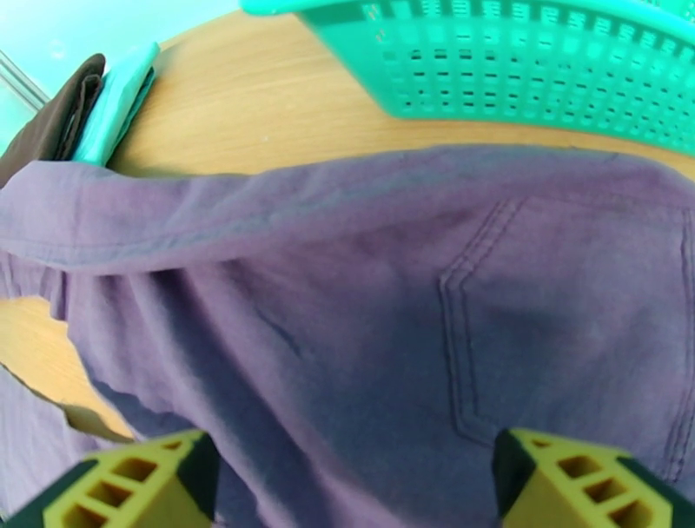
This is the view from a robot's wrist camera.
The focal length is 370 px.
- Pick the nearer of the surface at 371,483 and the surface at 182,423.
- the surface at 371,483
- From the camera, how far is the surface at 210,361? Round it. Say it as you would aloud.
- sixteen centimetres
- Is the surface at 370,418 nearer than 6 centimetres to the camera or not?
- no
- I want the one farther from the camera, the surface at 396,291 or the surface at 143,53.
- the surface at 143,53
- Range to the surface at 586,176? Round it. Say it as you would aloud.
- fourteen centimetres
